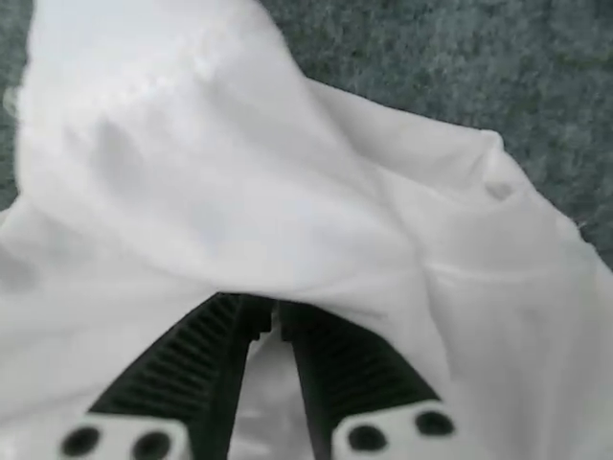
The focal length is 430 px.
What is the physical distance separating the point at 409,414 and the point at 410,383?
0.012 metres

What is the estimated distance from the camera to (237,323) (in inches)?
4.28

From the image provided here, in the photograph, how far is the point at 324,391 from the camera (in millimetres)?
90

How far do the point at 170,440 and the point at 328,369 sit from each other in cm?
3.6

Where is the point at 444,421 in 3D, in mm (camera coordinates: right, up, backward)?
(26, -35, -78)

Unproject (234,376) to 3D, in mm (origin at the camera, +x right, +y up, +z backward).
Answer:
(-15, -35, -101)

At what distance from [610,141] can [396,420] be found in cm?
9.2

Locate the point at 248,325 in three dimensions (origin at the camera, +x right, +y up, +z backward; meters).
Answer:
(-0.014, -0.027, -0.115)

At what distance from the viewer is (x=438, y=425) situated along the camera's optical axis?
0.258ft

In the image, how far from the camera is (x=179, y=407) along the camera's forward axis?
0.274 ft

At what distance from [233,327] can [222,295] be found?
0.044 ft

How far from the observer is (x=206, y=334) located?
4.08 inches

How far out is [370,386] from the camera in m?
0.090

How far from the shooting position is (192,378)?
91mm

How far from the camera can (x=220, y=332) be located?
0.105m

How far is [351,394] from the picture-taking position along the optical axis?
0.290 ft
